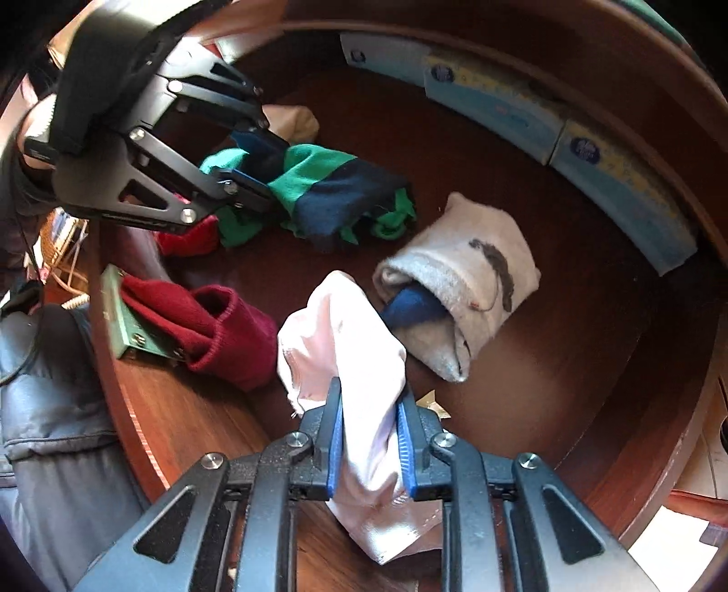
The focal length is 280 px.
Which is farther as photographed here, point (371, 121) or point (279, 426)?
point (371, 121)

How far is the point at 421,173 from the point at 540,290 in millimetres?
125

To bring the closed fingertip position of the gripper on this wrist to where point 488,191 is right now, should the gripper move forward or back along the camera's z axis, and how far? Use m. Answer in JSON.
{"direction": "forward", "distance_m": 0.057}

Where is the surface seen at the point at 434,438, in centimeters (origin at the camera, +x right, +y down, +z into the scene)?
(2.1, 3.9, 8.0)

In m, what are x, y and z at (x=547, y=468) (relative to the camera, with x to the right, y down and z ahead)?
(0.053, 0.045, 0.060)

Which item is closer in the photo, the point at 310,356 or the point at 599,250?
the point at 310,356

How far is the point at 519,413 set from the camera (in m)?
0.143

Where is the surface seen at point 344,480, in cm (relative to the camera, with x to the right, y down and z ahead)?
(-0.9, 6.4, 9.4)

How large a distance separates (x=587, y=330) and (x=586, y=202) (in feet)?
0.380

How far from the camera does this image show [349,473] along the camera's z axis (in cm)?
9.3

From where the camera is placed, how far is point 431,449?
0.077 m

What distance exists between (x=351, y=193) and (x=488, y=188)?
4.65 inches

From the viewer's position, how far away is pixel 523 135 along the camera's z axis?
0.583 feet

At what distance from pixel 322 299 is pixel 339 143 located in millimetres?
178

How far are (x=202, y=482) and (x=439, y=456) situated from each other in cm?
6.9

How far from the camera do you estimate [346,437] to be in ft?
0.315

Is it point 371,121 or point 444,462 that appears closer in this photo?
point 444,462

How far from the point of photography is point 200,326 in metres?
0.120

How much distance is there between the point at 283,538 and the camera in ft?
0.145

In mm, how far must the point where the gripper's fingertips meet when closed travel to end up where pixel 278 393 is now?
76

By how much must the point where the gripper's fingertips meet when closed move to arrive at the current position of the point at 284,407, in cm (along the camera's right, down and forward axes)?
(-5.5, 2.4, 4.1)

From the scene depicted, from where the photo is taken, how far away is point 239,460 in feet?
0.238

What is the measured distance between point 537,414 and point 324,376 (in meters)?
0.129

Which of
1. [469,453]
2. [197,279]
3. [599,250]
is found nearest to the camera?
[469,453]

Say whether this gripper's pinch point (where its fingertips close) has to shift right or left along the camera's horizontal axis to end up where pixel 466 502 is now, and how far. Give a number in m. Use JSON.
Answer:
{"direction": "right", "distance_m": 0.023}

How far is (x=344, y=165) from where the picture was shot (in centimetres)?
14.5

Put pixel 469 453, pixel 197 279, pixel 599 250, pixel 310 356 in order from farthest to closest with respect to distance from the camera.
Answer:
pixel 197 279 → pixel 599 250 → pixel 310 356 → pixel 469 453
